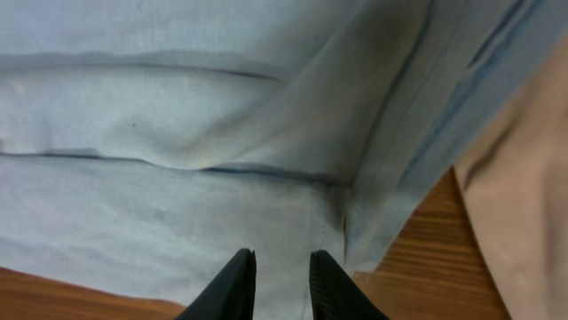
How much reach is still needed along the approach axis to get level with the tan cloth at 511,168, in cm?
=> 1.9 centimetres.
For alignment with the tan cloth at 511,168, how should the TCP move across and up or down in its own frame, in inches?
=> Right by 3.2 inches, up by 1.0 inches.
